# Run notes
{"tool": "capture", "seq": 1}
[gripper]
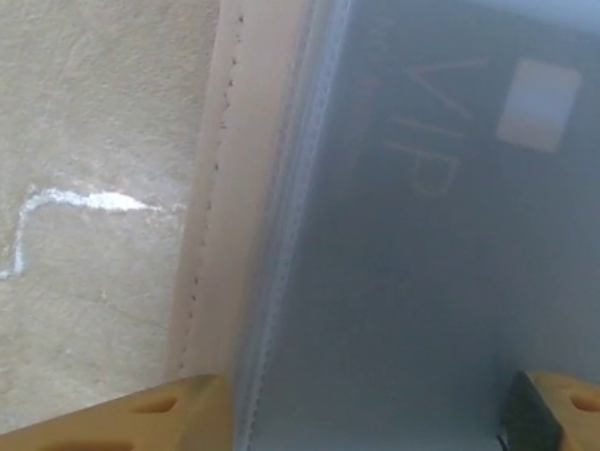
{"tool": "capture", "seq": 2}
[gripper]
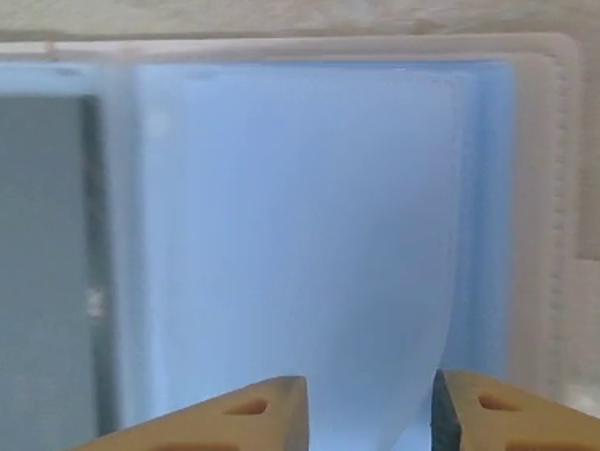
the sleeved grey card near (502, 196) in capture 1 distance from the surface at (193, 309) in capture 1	5.3 cm
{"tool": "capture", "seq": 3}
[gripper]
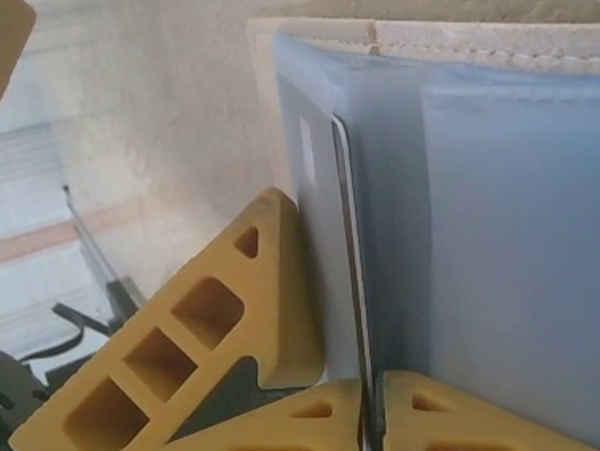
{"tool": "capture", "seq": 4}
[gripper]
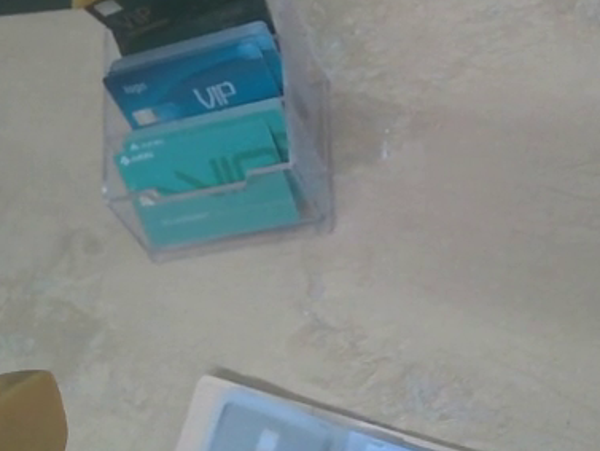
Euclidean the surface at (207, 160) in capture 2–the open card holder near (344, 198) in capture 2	2.8 cm
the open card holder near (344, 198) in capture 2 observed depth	11.8 cm
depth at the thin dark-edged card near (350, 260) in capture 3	10.2 cm
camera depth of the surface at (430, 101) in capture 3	8.2 cm
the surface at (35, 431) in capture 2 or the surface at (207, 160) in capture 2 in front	the surface at (207, 160) in capture 2
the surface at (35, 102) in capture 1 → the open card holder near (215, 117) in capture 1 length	2.9 cm
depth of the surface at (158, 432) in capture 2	7.7 cm
